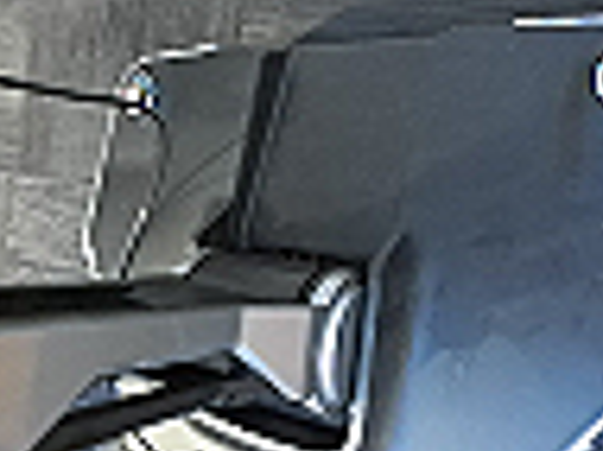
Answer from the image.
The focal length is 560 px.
The nearer to the camera, of pixel (72, 79) and pixel (295, 3), is pixel (295, 3).
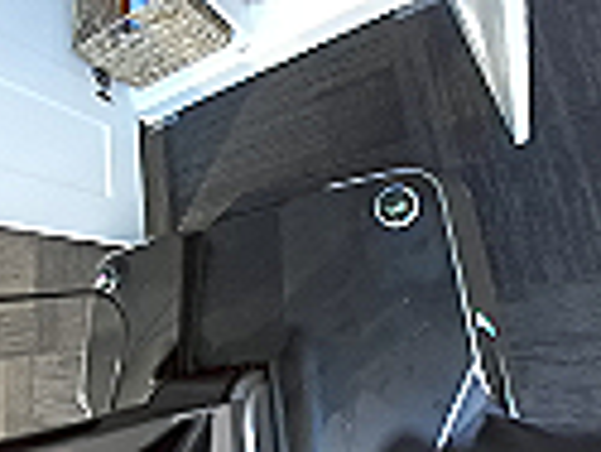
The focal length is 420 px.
The nearer to the camera, of pixel (507, 165) and pixel (60, 372), is pixel (507, 165).
